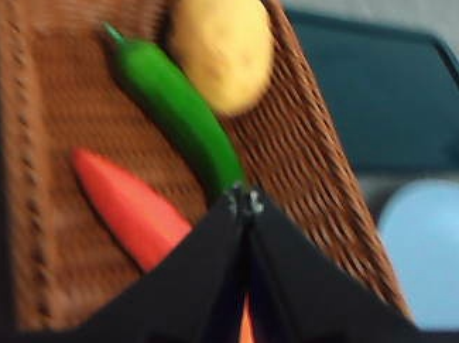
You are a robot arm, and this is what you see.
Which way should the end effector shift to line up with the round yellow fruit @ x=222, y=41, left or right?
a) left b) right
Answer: a) left
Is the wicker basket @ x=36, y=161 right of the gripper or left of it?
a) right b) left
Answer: b) left
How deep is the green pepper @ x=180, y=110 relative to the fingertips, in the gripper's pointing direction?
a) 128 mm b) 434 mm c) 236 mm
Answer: c) 236 mm
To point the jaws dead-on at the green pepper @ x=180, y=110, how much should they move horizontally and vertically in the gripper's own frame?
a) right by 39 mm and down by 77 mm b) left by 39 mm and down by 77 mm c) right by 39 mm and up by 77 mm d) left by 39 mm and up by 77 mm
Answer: b) left by 39 mm and down by 77 mm
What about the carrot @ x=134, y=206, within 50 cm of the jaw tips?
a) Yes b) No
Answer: a) Yes
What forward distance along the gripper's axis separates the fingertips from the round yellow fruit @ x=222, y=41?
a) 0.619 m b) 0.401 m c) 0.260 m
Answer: c) 0.260 m
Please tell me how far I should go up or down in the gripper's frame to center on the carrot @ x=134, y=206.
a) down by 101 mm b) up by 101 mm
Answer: a) down by 101 mm
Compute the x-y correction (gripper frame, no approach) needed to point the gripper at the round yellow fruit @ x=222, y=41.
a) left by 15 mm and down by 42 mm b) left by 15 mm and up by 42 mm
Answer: a) left by 15 mm and down by 42 mm
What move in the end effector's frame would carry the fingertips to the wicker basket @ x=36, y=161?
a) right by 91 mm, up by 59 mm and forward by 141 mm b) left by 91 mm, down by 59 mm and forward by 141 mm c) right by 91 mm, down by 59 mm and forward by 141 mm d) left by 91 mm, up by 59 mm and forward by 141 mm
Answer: b) left by 91 mm, down by 59 mm and forward by 141 mm
